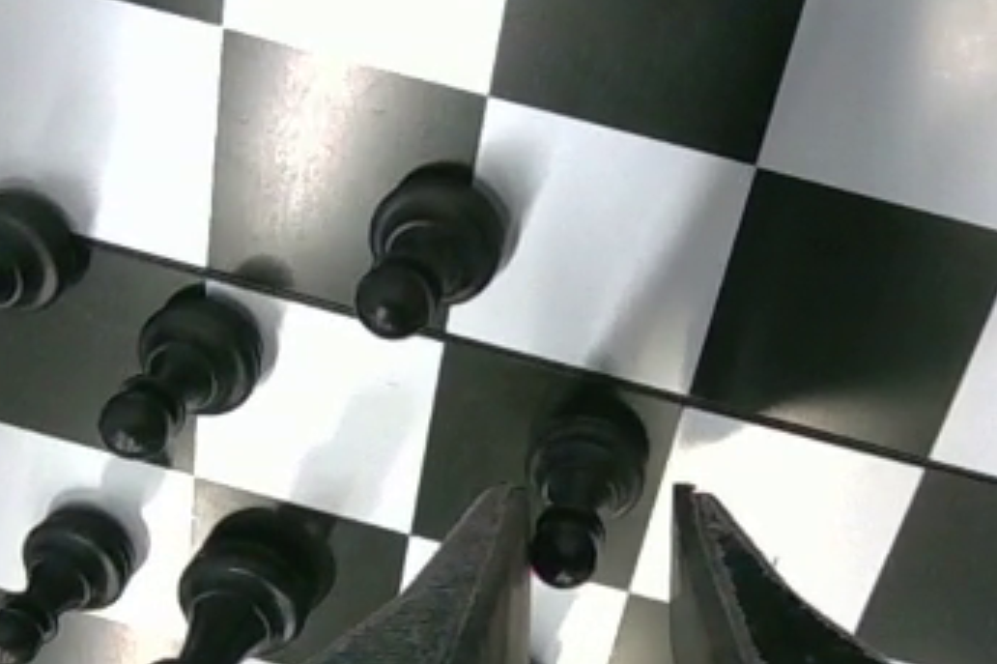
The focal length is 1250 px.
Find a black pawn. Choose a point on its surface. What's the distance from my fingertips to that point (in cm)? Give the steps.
Where the fingertips would meet: pixel (597, 519), depth ≈ 14.9 cm
Black pawn: pixel (581, 465), depth ≈ 15.8 cm
Ahead = object depth − fingertip depth = 15.8 − 14.9 = 0.9 cm
Right of the fingertips ≈ -0.2 cm
Down from the fingertips ≈ -0.6 cm
Total distance = √(ahead² + right² + down²) = √(0.9² + (-0.2)² + (-0.6)²) = 1.1 cm
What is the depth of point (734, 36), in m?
0.14
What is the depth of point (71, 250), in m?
0.16
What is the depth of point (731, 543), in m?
0.12
